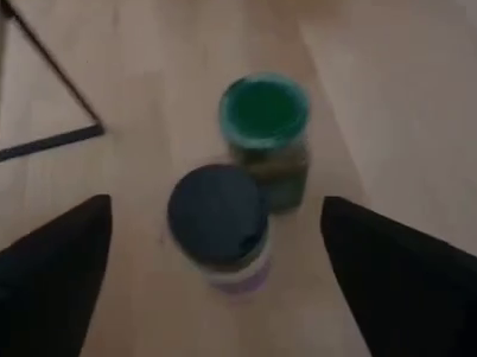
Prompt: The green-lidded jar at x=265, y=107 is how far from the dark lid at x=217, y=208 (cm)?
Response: ~5.7 centimetres

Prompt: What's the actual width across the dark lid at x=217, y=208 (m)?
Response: ~0.041 metres

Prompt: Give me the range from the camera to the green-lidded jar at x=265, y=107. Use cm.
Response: ~19.1 centimetres

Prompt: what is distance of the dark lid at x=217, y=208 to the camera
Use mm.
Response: ~169 millimetres

